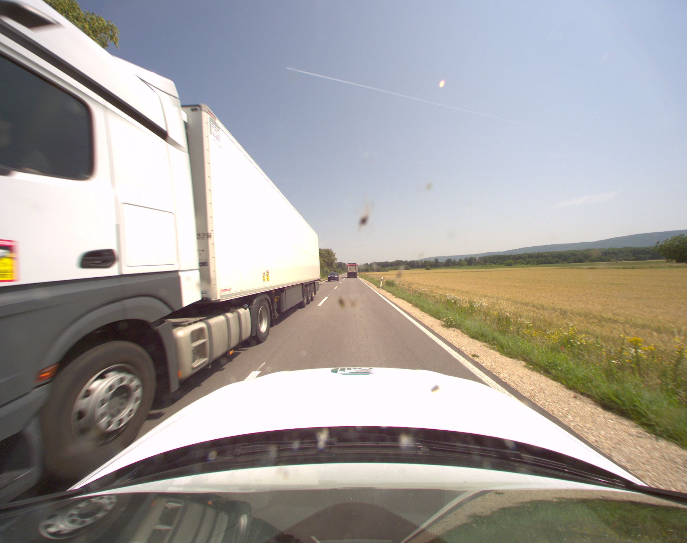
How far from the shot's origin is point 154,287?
2662 millimetres

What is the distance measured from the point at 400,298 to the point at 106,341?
13.8 metres

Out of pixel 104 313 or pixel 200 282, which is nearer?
pixel 104 313

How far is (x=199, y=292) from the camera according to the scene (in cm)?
350

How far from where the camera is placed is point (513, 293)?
49.7 feet

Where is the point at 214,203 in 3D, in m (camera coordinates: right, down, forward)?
(-2.09, -1.02, 4.01)

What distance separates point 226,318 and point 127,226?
2.12 metres

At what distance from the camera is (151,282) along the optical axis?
2.66m

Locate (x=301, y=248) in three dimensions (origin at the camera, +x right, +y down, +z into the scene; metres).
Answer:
(-1.96, -0.88, 10.81)

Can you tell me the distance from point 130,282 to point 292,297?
6.57 metres

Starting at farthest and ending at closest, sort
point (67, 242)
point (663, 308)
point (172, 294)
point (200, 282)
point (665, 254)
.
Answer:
point (665, 254) → point (663, 308) → point (200, 282) → point (172, 294) → point (67, 242)

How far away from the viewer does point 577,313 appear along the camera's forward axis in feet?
28.9

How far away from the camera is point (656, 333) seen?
5.64 metres

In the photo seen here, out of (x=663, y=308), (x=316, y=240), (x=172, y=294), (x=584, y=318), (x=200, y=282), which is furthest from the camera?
(x=316, y=240)

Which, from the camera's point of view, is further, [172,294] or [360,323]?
[360,323]

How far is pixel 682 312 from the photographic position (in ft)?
25.7

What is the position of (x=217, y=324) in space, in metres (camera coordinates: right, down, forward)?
(-2.04, 0.84, 4.01)

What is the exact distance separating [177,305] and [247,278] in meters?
2.01

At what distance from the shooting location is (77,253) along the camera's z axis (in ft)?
6.70

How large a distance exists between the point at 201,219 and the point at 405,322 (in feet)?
19.5

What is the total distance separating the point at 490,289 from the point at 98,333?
19487 millimetres

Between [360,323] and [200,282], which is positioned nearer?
[200,282]

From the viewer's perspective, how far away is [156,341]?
2614mm
